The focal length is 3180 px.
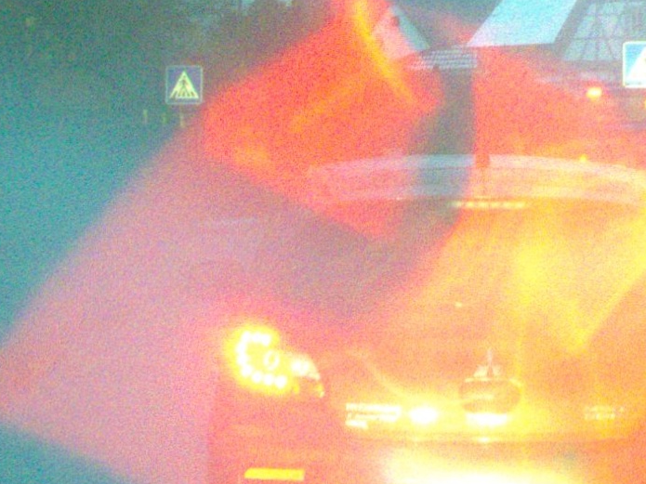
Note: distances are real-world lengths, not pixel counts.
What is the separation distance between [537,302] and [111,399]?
1187 mm

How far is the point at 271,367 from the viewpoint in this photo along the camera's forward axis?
876cm

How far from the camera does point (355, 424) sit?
28.5ft

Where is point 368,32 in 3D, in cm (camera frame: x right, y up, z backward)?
(104, 470, -7209)

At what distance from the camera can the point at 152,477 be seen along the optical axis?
8654 mm

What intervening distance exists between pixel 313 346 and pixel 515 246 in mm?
615

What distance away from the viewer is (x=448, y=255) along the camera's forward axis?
8.67 metres

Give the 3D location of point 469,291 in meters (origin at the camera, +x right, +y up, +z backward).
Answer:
(0.40, -0.13, -8.65)

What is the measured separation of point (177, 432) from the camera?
8605mm

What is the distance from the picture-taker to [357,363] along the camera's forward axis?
866 centimetres

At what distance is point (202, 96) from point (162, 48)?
1.20 m

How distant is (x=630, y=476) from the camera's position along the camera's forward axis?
8.56m

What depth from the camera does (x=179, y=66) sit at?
62.5 metres

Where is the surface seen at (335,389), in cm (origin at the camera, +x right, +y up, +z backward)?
(3, -40, -870)

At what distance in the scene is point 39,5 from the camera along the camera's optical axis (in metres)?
62.2
